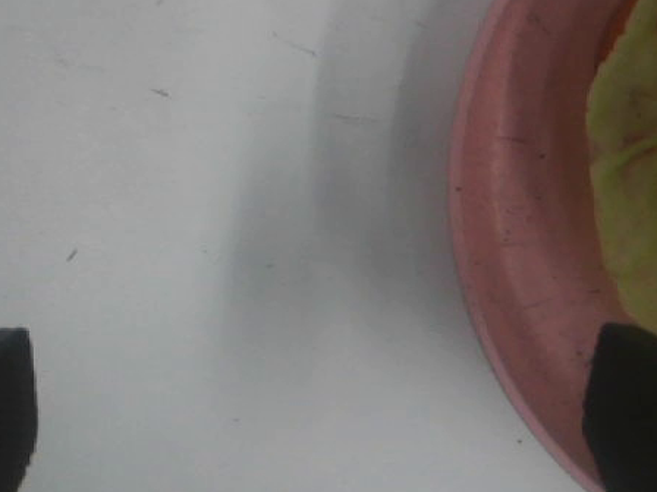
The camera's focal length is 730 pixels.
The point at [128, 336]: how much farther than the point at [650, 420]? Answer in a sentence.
Taking the point at [650, 420] as the reference, the point at [128, 336] is farther away by 114 millimetres.

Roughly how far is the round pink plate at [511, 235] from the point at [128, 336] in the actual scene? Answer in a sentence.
The point at [128, 336] lies at a distance from the round pink plate at [511, 235] of about 115 millimetres.

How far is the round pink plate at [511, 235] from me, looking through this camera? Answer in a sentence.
The round pink plate at [511, 235] has a depth from the camera of 207 millimetres.

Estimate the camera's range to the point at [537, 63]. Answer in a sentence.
The z-distance from the camera to the point at [537, 63] is 199 millimetres.

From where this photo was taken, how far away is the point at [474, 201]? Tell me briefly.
The depth at the point at [474, 201] is 203 millimetres.

